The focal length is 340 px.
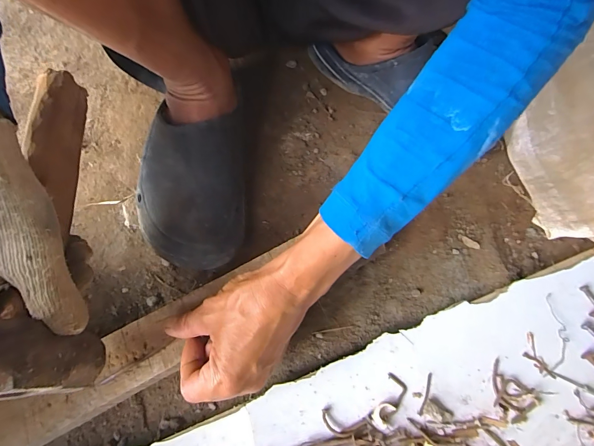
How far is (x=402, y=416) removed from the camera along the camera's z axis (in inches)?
12.05

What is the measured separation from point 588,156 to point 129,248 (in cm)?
53.2

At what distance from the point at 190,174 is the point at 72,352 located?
0.184 meters

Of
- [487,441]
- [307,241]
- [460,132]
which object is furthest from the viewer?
[487,441]

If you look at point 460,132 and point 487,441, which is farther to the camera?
point 487,441

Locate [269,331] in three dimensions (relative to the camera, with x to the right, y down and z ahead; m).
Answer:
(-0.021, 0.081, 0.250)

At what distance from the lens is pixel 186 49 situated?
296 mm

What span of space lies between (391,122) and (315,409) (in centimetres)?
25.6

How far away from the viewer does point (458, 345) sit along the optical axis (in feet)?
1.061

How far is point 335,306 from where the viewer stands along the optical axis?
1.155 ft

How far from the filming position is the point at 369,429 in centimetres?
30.1

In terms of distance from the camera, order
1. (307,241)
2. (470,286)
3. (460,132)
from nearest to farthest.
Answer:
(460,132) → (307,241) → (470,286)

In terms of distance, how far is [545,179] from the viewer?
1.333 ft

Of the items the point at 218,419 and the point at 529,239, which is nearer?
the point at 218,419

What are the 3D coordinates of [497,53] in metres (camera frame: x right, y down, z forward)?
(0.119, -0.100, 0.200)

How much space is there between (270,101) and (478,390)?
412 millimetres

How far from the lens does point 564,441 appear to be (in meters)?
0.296

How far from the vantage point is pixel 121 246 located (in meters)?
0.378

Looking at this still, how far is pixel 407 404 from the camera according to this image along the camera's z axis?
0.310 meters

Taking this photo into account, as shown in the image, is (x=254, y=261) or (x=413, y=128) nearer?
(x=413, y=128)

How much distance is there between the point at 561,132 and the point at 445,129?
1.036ft

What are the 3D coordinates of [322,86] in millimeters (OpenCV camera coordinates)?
(35, -192, 472)

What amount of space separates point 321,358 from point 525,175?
0.330 meters
